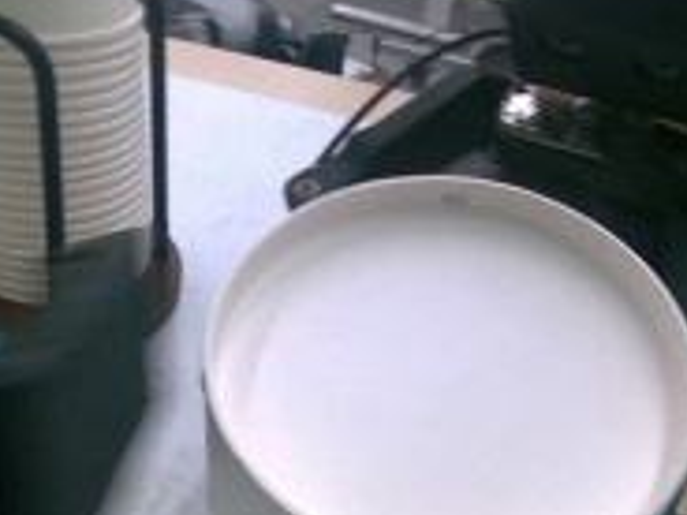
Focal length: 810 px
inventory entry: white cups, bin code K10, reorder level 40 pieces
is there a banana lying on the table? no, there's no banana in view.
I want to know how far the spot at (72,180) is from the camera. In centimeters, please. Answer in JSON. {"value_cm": 28.7}
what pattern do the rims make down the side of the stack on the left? they make a row of evenly spaced horizontal ridges.
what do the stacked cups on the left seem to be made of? they look like they're made of paper.
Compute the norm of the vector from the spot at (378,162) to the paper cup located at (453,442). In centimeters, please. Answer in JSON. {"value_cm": 9.9}
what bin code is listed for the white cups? the bin code listed is K10.
